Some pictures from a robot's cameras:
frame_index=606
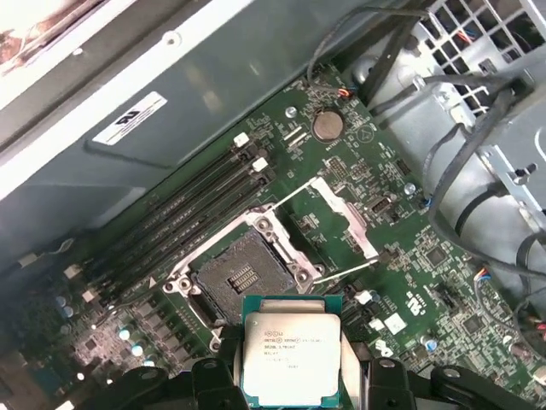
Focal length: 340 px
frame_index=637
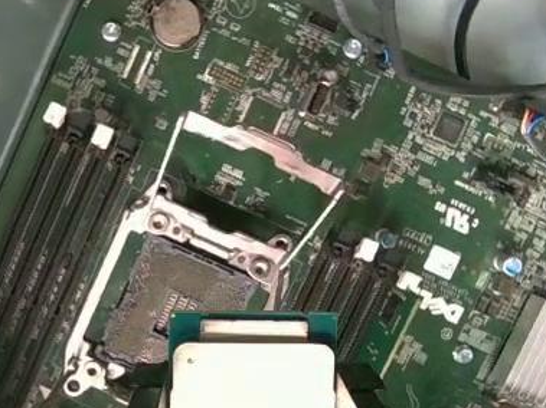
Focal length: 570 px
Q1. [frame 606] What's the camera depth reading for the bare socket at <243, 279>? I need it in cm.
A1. roughly 24.5 cm

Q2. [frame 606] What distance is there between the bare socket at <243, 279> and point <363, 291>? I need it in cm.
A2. roughly 8.5 cm

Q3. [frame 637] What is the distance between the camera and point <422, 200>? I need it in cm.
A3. roughly 25.5 cm

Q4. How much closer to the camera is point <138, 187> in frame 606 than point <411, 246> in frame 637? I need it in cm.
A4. 3.4 cm

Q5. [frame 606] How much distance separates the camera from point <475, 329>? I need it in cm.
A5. roughly 24.9 cm

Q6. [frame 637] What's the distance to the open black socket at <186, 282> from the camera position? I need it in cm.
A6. roughly 24.4 cm

